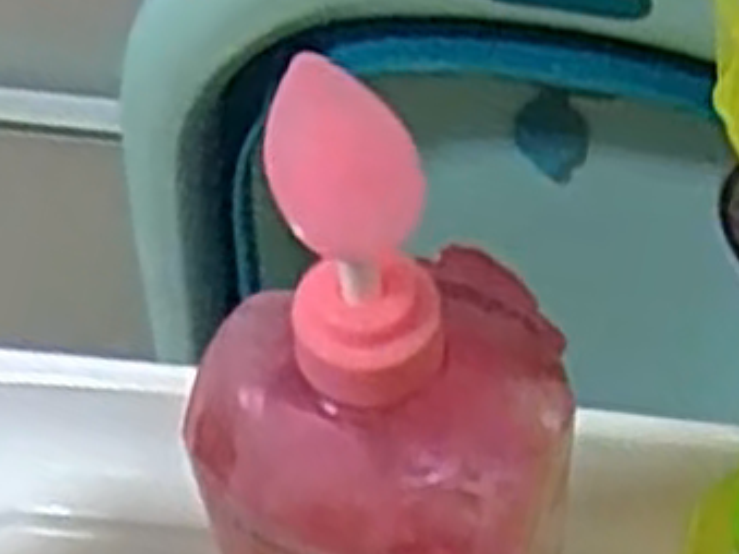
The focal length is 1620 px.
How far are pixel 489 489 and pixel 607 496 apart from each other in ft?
0.593

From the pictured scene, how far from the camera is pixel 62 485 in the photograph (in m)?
0.603

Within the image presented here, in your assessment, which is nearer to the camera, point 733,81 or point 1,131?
point 733,81

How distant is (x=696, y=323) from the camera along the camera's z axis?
101.6 cm

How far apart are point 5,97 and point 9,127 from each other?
2.3 cm

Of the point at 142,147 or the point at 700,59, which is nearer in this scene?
the point at 700,59

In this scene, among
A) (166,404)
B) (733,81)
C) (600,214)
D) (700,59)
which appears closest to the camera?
(733,81)

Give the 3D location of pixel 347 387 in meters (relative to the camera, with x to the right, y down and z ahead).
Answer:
(-0.005, 0.026, 0.386)

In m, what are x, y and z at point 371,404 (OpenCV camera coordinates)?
(0.001, 0.030, 0.386)

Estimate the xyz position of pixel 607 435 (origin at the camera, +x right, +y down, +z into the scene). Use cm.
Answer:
(8.6, 5.7, 58.1)

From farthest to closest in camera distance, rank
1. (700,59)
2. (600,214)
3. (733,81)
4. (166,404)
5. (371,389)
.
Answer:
(600,214) → (700,59) → (166,404) → (733,81) → (371,389)

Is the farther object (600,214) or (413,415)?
(600,214)

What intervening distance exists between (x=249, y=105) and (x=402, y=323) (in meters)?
0.600

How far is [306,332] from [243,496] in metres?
0.068

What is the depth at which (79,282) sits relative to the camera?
110.2 cm

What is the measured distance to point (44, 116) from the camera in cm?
103.8

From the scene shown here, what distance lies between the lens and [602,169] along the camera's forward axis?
0.948 m

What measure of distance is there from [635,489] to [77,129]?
1.849ft

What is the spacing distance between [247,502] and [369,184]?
0.385 ft

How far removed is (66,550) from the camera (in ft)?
1.993

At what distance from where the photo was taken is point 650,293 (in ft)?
3.332

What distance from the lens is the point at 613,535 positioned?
1.881 feet

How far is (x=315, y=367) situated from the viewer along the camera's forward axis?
0.386 m
